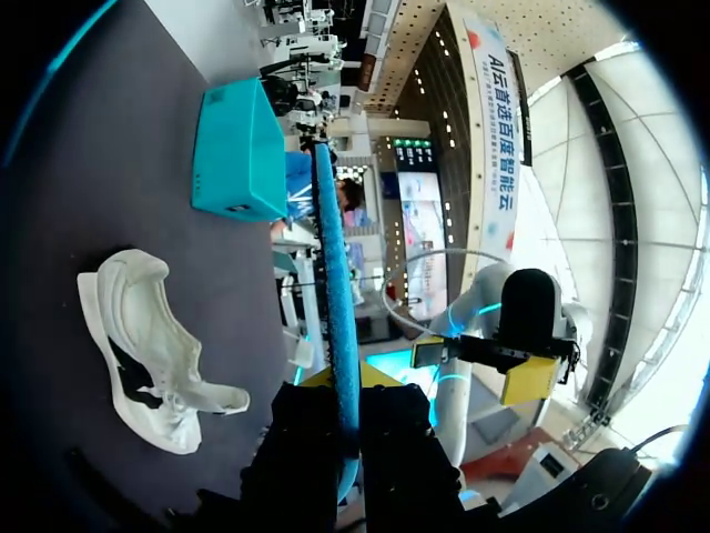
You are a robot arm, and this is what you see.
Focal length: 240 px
[INFO] the spot at pixel (275, 83) camera depth: 1.08 meters
[INFO] the spot at pixel (422, 167) distance from the spot at pixel (528, 274): 7.76 meters
[INFO] closer to viewer the spot at pixel (395, 203) vs the spot at pixel (528, 274): The spot at pixel (528, 274)
[INFO] the spot at pixel (445, 270) vs the spot at pixel (507, 222) nearer: The spot at pixel (507, 222)
[INFO] the spot at pixel (422, 167) z-depth: 6.84 meters
[INFO] lens-to-spot at pixel (456, 269) distance: 6.50 meters
